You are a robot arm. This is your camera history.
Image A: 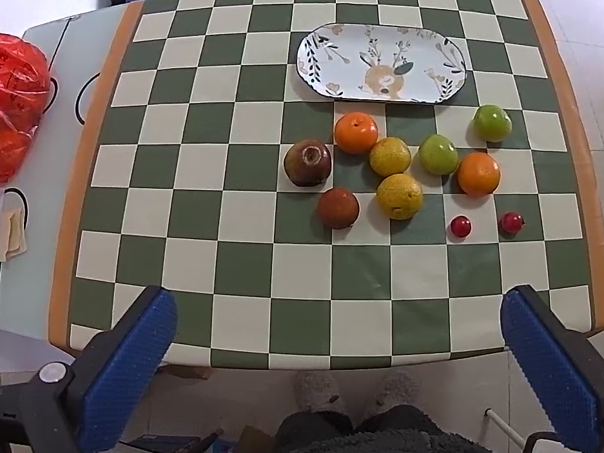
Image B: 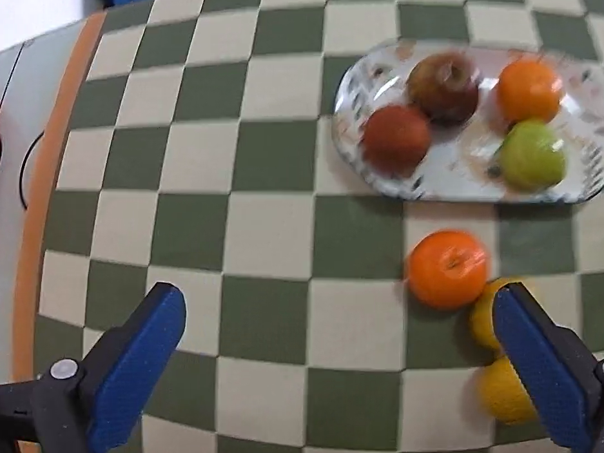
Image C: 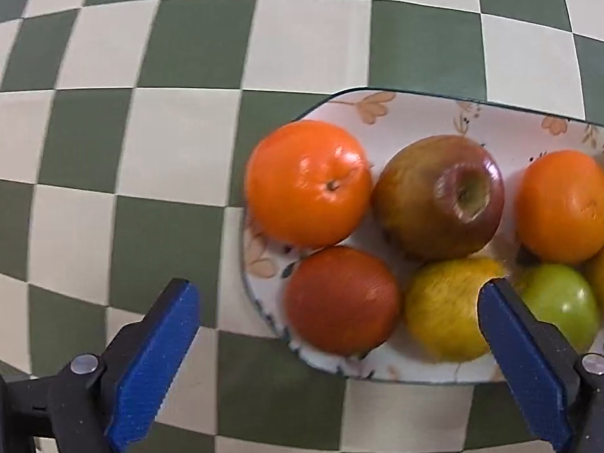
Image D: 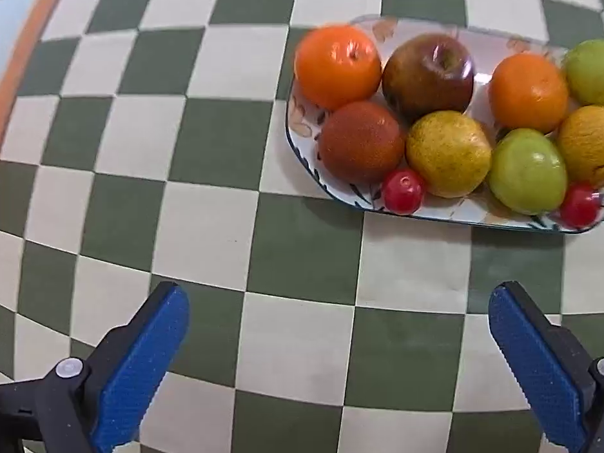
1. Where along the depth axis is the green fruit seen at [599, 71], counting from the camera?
9.3 inches.
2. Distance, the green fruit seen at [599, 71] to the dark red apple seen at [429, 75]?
5.2 inches.
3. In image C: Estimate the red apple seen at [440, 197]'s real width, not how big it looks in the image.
2.5 inches.
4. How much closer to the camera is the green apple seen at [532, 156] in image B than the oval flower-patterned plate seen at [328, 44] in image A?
14.2 inches.
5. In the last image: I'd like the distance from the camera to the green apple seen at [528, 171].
9.1 inches.
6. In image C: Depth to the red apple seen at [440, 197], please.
6.6 inches.
